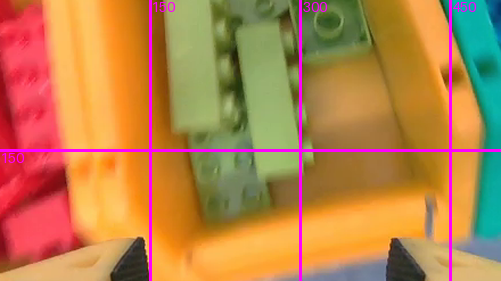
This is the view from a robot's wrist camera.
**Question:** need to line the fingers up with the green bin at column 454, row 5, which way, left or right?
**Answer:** Right

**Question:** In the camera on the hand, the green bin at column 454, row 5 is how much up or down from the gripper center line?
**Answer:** Up by 37 millimetres

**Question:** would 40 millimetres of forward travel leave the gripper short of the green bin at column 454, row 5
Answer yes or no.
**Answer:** Yes

